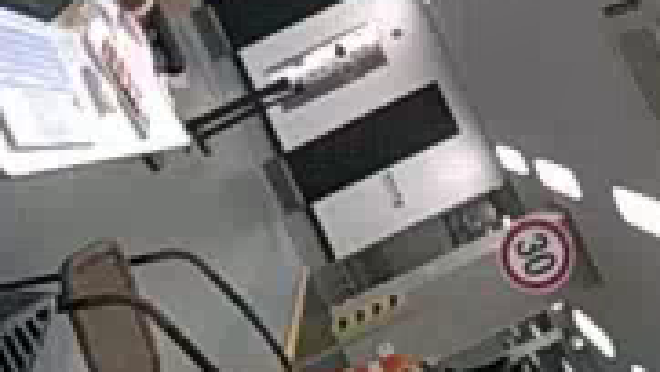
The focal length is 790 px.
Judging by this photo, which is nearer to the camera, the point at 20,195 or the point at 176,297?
the point at 20,195

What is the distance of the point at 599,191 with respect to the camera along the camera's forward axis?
6440mm

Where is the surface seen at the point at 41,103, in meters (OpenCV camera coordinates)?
(-0.450, -0.129, 1.231)

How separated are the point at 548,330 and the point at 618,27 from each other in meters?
6.745

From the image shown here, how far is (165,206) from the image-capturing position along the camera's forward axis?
179.84 inches

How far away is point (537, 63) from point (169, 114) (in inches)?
191.85

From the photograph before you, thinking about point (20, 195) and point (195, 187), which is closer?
point (20, 195)

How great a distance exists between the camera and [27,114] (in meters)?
1.160

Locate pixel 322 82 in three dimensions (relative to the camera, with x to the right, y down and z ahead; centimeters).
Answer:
(-9.3, -127.9, 959.5)

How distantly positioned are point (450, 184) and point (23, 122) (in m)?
9.296

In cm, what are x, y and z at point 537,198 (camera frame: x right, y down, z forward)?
(234.3, 12.7, 902.7)

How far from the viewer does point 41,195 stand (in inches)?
116.25

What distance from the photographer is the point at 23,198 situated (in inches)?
109.49

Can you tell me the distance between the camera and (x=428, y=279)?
8162 millimetres

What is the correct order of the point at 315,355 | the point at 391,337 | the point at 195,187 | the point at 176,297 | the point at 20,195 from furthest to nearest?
the point at 391,337 > the point at 315,355 > the point at 195,187 > the point at 176,297 > the point at 20,195

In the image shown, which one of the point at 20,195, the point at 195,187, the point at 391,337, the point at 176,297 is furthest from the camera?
the point at 391,337

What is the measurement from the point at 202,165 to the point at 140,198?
1.905 metres

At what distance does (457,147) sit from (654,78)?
5937mm

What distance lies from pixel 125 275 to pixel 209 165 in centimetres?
437.7

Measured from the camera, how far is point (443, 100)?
9905 mm

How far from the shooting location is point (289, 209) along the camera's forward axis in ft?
31.879

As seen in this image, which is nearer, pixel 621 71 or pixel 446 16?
pixel 621 71

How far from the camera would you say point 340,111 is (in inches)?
385.73
